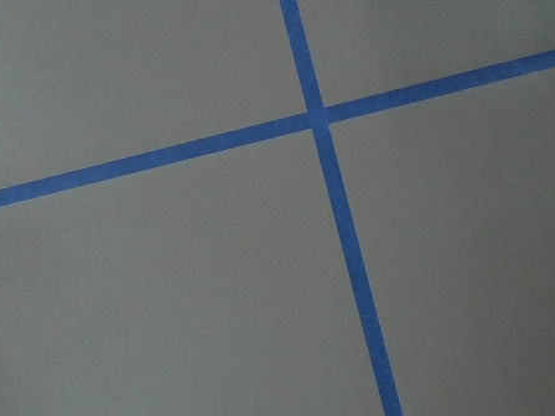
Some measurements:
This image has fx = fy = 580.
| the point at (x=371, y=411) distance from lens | 0.335 metres. |
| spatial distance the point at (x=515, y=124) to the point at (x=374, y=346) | 0.150 metres. |
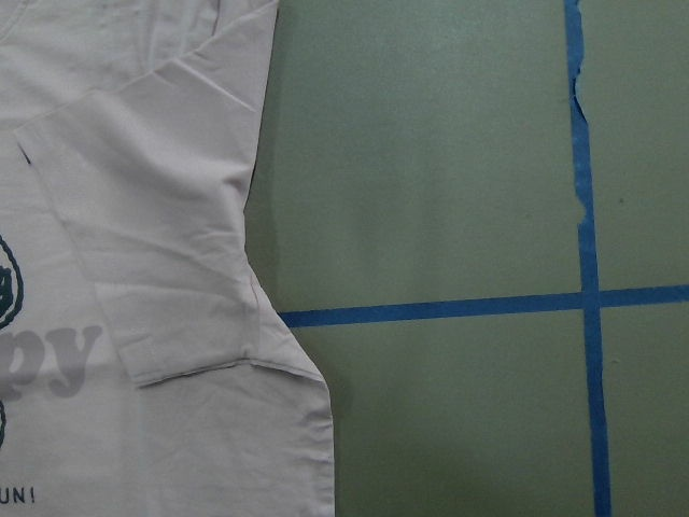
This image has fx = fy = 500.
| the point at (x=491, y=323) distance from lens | 0.296 metres. |
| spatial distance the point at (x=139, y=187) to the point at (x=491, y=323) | 0.227 metres. |
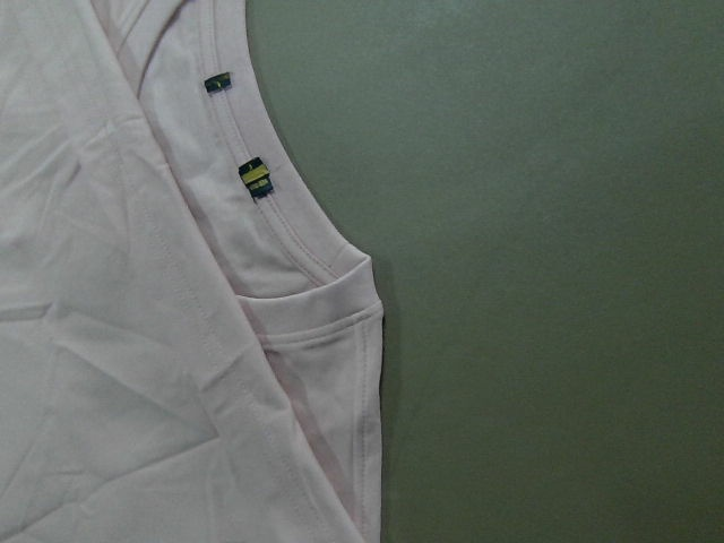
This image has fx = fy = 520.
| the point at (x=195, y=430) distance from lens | 0.234 metres. |
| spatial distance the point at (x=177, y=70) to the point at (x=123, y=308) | 0.115 metres. |
